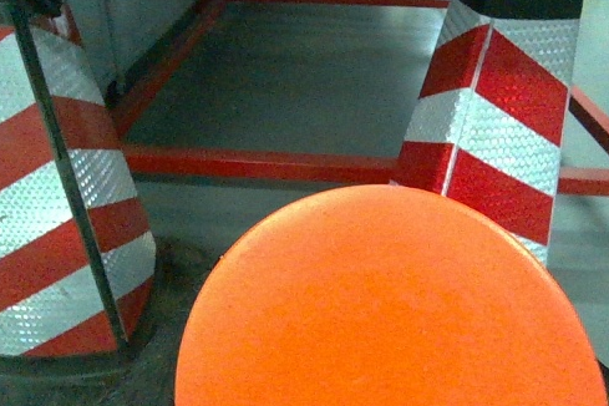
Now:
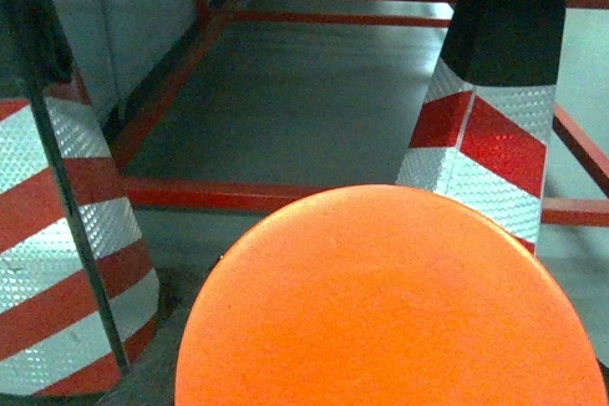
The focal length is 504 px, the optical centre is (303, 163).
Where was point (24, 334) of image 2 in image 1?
[11, 289]
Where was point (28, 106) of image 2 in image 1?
[12, 34]
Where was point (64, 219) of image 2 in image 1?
[52, 163]
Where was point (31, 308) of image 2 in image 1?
[18, 260]
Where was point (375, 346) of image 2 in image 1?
moved
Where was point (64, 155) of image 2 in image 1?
[52, 92]
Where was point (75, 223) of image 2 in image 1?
[64, 167]
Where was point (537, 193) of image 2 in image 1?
[556, 141]
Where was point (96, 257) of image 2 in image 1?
[87, 206]
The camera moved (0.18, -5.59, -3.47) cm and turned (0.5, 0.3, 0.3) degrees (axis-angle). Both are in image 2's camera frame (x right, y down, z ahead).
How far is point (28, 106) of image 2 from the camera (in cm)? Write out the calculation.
In image 1: (12, 34)
Lens distortion: small
Without the rotation = (12, 34) rotated by (-0.5, -0.3, -0.3) degrees = (8, 40)
Disparity in y = 40 - 106 = -66 px
Pixels from centre = 40 - 163 = -123 px
Depth = (focal length · move down - pixels from centre · move ahead) / disparity = (504 · (-5.59) - (-123) · (-3.47)) / (-66) = (-2817.36 - 426.81) / (-66) = -3244.17 / (-66) = 49.2 cm
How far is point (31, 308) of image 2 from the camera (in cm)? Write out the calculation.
In image 1: (18, 260)
Lens distortion: small
Without the rotation = (18, 260) rotated by (-0.5, -0.3, -0.3) degrees = (15, 266)
Disparity in y = 266 - 308 = -42 px
Pixels from centre = 266 - 163 = 103 px
Depth = (focal length · move down - pixels from centre · move ahead) / disparity = (504 · (-5.59) - 103 · (-3.47)) / (-42) = (-2817.36 - (-357.41)) / (-42) = -2459.95 / (-42) = 58.6 cm
